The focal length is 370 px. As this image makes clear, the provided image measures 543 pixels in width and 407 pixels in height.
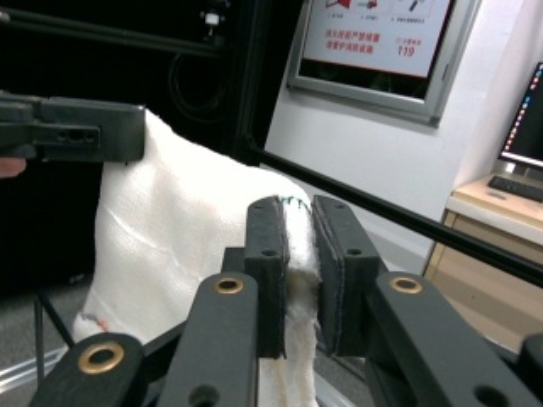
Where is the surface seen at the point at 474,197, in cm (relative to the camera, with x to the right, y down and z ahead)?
(62.2, -1.8, 114.0)

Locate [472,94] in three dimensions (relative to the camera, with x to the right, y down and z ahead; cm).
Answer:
(58.7, -32.0, 108.2)

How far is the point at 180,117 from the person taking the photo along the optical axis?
1.354 meters

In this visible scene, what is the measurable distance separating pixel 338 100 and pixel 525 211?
70.2cm

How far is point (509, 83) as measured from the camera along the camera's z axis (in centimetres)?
118.9

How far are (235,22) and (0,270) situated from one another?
120.6cm

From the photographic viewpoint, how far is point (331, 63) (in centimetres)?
136.4

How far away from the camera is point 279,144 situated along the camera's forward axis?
1.602 meters

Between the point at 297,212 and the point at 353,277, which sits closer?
the point at 353,277

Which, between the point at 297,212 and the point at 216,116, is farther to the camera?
the point at 216,116

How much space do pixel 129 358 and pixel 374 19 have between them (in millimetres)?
1381

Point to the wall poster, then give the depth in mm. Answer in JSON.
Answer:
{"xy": [375, 29], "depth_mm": 1226}

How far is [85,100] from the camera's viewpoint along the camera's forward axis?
158 millimetres

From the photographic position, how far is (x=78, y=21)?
98.2 centimetres

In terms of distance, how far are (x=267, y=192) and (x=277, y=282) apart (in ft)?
0.171

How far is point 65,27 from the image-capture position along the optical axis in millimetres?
916

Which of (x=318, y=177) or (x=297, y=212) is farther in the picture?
(x=318, y=177)

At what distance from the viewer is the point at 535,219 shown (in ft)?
3.420
